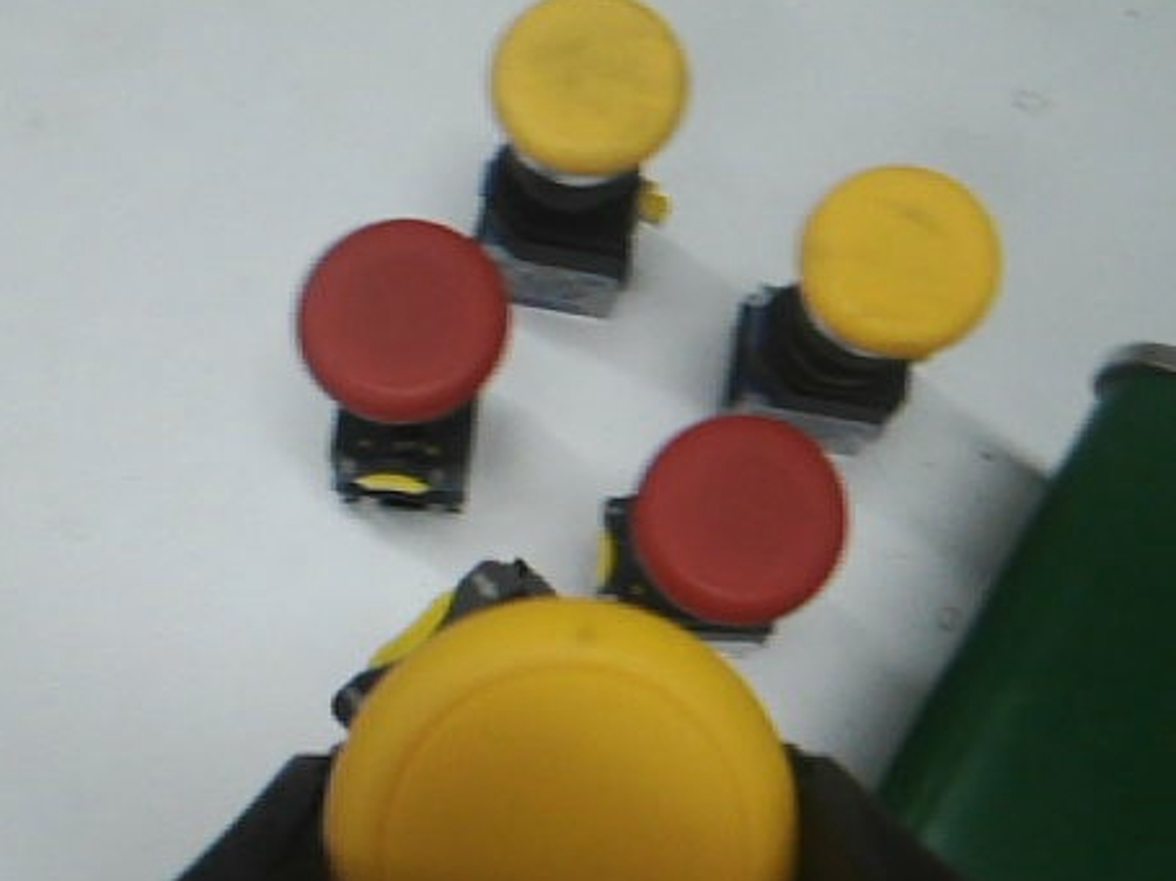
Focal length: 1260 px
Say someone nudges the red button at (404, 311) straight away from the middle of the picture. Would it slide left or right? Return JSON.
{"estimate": "left"}
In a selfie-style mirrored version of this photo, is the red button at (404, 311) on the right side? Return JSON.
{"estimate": "yes"}
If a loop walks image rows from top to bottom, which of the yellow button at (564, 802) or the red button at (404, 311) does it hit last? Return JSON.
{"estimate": "the yellow button"}
